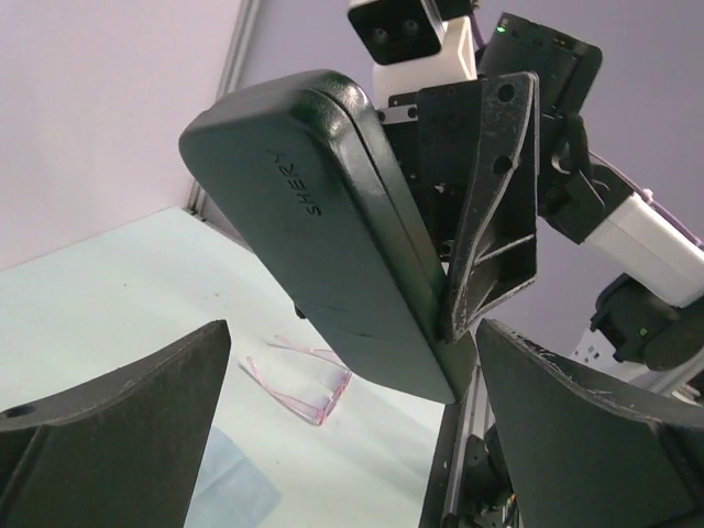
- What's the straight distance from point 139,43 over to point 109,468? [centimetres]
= 73.0
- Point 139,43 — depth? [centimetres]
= 63.8
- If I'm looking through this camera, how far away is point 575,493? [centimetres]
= 8.2
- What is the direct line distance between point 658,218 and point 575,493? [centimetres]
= 36.1
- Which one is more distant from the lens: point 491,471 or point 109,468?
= point 491,471
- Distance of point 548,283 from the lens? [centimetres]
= 81.8
